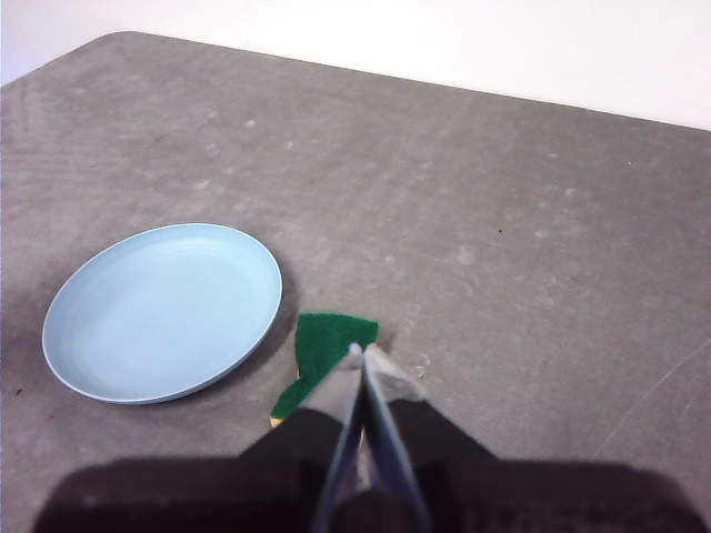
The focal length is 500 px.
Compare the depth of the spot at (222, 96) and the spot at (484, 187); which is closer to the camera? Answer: The spot at (484, 187).
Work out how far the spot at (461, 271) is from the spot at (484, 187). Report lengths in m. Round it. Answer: 0.14 m.
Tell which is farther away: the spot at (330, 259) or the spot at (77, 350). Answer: The spot at (330, 259).
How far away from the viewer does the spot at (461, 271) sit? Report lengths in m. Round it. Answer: 0.49 m.
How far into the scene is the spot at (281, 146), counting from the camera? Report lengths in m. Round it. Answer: 0.65 m.
